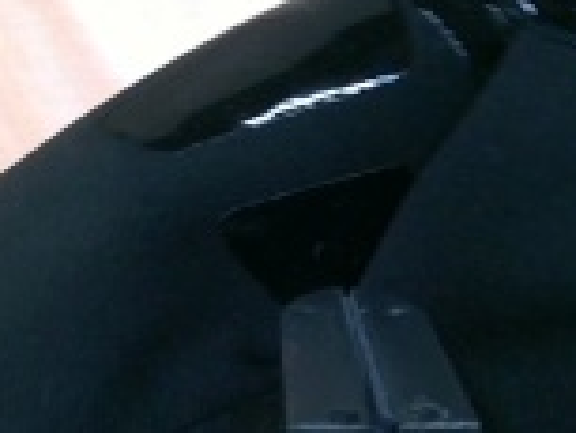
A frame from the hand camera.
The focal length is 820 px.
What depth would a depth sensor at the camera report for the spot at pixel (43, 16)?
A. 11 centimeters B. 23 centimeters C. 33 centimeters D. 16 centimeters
D.
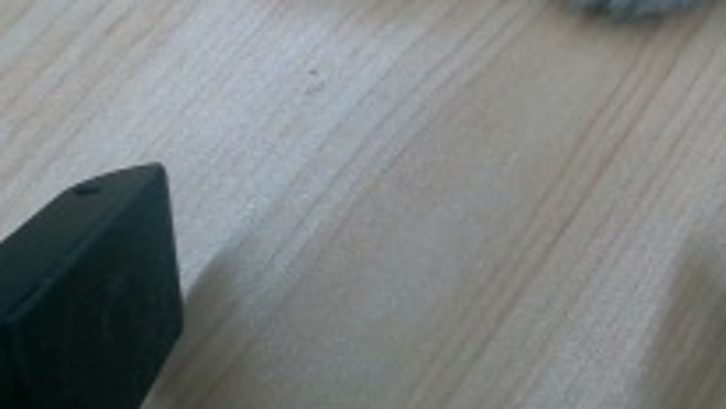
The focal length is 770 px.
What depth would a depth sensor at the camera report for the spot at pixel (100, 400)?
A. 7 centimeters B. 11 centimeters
A.
